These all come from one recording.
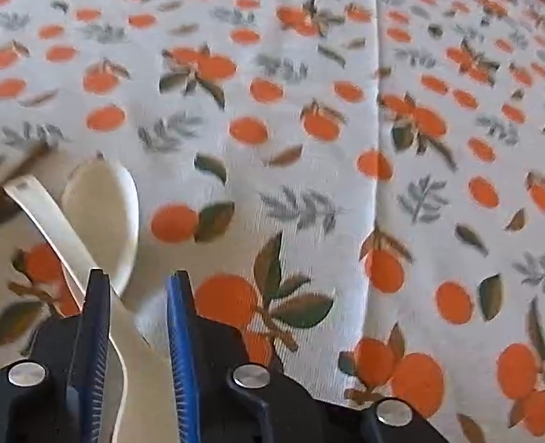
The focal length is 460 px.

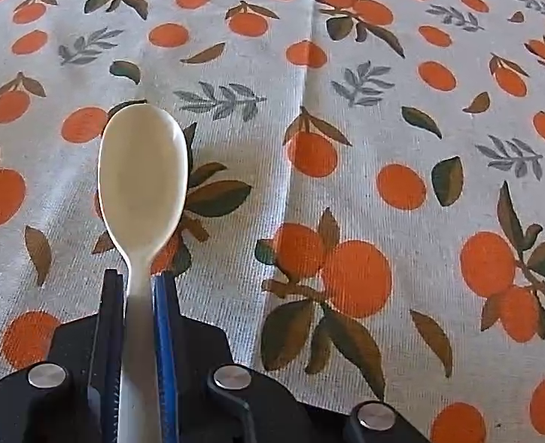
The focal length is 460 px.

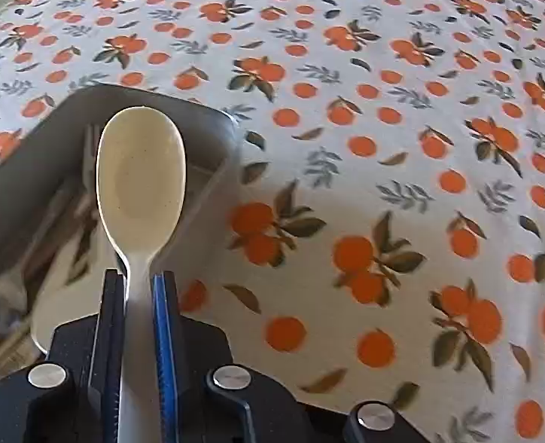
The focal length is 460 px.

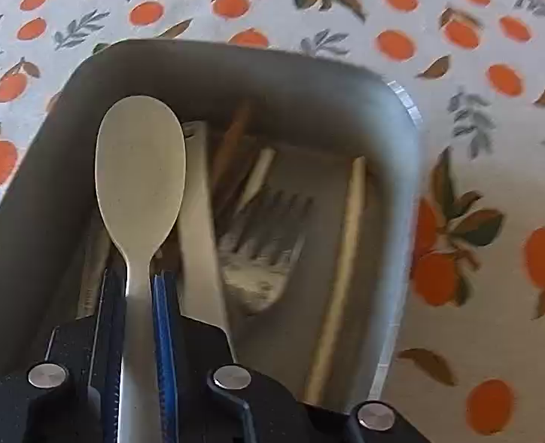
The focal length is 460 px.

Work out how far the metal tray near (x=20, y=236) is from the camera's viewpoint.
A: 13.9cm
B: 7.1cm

A

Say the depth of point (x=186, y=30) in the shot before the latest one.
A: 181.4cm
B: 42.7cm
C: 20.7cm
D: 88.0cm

B

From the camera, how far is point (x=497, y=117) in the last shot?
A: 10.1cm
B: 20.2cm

B

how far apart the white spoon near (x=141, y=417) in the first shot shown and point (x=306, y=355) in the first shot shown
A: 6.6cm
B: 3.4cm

A

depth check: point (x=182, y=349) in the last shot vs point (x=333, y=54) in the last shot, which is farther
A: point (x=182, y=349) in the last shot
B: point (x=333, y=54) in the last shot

B

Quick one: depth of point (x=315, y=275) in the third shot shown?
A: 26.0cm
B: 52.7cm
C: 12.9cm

A

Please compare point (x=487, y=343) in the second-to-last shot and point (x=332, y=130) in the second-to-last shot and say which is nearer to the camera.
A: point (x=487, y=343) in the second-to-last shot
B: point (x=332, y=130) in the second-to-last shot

A

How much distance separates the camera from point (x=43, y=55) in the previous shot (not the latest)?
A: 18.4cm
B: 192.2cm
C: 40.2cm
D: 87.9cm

C

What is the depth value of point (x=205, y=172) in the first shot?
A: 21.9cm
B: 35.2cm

A

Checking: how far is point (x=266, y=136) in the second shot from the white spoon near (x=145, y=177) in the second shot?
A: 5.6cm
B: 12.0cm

A

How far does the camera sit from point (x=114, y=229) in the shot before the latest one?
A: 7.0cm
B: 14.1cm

B

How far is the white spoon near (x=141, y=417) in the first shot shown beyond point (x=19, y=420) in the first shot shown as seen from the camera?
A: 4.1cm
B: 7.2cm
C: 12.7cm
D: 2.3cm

B

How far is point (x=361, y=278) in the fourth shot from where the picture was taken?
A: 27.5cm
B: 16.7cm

B

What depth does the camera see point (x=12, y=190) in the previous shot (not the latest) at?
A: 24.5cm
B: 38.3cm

A

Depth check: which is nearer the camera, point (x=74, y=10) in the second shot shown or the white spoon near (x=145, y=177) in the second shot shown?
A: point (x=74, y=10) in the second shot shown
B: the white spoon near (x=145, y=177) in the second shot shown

B

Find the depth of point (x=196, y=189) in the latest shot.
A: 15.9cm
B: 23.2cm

A

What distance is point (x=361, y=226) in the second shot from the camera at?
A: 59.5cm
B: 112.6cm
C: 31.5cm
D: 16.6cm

D

